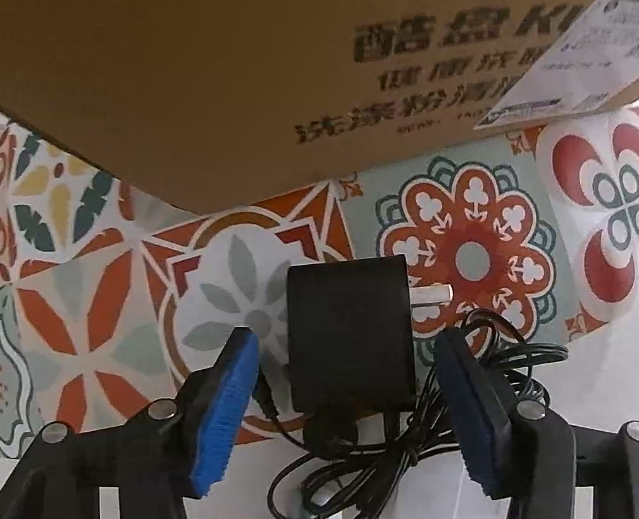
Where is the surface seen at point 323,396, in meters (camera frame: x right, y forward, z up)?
(0.001, 0.124, -0.046)

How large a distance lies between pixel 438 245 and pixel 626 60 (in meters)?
0.10

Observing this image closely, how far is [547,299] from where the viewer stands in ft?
0.48

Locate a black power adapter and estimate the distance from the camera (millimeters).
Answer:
[347,332], 125 millimeters

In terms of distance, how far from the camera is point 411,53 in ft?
0.23

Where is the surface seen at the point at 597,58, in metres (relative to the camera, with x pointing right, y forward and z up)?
(0.085, 0.085, 0.061)

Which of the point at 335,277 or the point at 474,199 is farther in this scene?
the point at 474,199

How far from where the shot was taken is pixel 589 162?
0.15 m

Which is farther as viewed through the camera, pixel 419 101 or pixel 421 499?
pixel 421 499

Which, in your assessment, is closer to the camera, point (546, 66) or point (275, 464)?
point (546, 66)

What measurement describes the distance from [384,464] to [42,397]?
0.572ft

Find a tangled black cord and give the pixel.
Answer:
[414, 433]

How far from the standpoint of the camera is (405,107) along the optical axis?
100 millimetres

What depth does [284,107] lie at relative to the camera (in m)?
0.08

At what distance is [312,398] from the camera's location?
0.409ft

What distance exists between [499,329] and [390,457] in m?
0.07

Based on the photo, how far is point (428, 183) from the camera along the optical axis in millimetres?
155

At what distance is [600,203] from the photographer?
0.15 meters

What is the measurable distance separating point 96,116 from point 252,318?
10.8 cm

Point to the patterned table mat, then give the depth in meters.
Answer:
(66, 332), 0.161 meters
